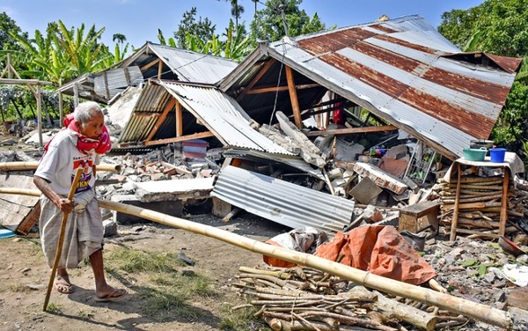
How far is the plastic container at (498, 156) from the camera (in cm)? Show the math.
Endpoints: (489, 150), (506, 150)
Actual size ≈ 25.7 cm
Apparent size = 506 − 489 = 17 px
Focal length ≈ 430 px
Distance = focal length × actual size ÷ apparent size = 430 × 25.7 ÷ 17 = 650.1 cm
